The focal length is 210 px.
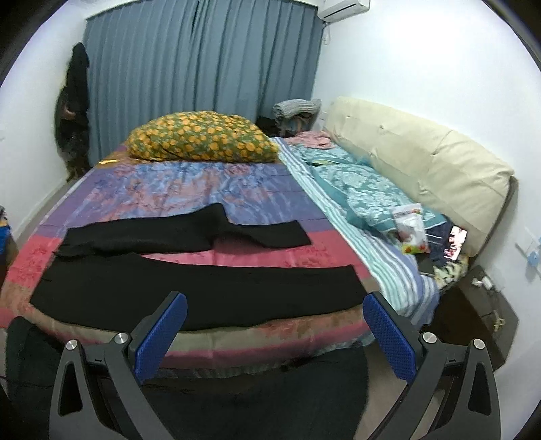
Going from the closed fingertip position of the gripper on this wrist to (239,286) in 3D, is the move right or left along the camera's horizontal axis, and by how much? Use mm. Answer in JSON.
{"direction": "left", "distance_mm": 76}

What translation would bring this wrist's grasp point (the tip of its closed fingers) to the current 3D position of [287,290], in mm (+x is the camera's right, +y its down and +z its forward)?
(31, 85, 335)

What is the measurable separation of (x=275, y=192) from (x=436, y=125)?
2.948 feet

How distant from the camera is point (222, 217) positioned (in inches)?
22.73

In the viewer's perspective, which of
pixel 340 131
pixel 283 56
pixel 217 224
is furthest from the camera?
pixel 283 56

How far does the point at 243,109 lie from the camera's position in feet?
6.603

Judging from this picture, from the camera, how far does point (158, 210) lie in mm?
638

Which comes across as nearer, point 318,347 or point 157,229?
point 318,347

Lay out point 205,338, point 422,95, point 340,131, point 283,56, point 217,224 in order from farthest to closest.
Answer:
point 283,56
point 340,131
point 422,95
point 217,224
point 205,338

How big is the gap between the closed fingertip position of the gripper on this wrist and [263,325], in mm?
304

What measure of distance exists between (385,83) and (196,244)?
4.937 feet

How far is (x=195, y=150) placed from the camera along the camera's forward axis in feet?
3.311

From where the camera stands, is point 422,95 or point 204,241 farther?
point 422,95

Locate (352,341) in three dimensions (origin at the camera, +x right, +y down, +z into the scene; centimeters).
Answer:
(19.4, 25.9, 44.9)

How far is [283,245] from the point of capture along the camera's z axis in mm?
596

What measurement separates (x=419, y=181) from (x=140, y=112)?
2637 millimetres

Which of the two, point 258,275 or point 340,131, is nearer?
point 258,275

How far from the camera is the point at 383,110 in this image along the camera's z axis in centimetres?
100.2

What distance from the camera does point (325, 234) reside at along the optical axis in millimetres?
687

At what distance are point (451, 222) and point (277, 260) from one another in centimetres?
80.2

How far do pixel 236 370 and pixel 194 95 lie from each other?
2.450 metres

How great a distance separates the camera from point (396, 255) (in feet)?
2.097

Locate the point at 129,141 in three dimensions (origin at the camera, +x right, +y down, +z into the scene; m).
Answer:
(-0.884, -0.579, 0.971)

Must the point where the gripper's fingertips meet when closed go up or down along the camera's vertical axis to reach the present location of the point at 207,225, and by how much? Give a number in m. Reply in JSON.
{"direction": "up", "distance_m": 0.067}

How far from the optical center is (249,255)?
1.785 feet

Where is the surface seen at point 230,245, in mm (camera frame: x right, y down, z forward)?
(-117, 24, 560)

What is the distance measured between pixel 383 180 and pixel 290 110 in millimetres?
1474
